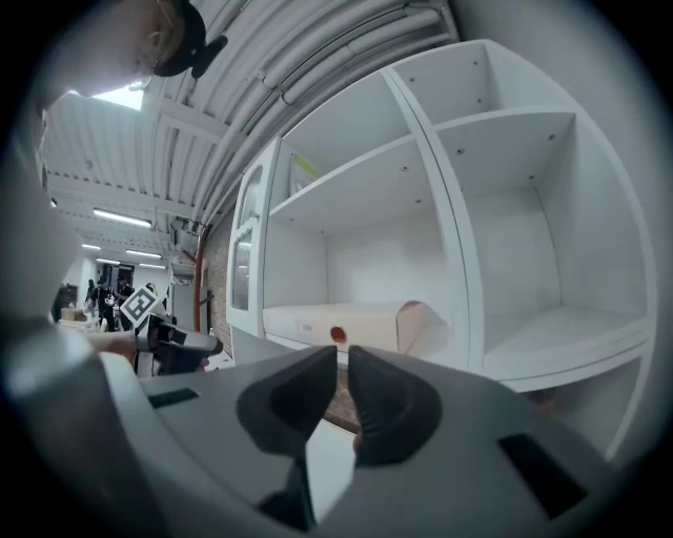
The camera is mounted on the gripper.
Q1. What's the z-distance of the box seen at column 338, row 321 from the camera?
A1. About 8.6 inches.

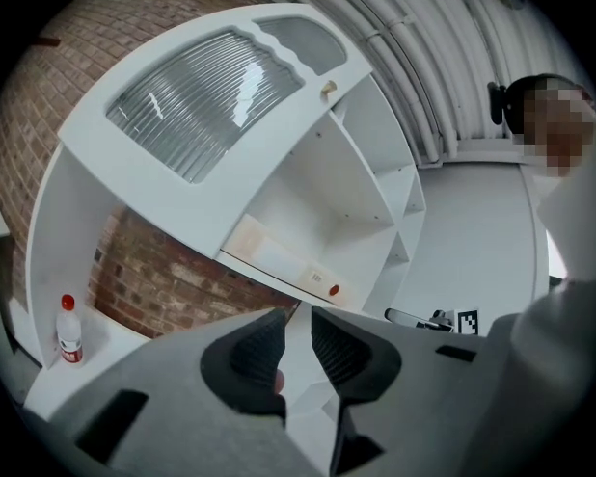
Q2. What's the z-distance of the box seen at column 277, row 257 from the camera?
A2. About 8.3 inches.

